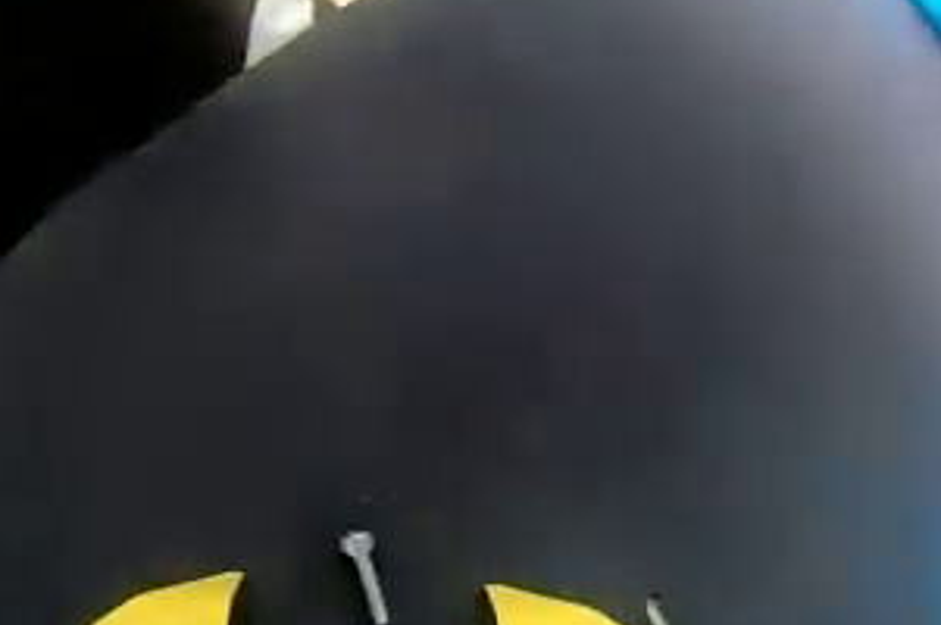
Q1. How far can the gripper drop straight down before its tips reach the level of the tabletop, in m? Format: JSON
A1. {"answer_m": 0.033}

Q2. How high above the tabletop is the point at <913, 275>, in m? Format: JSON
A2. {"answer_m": 0.000}

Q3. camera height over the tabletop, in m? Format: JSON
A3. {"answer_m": 0.168}

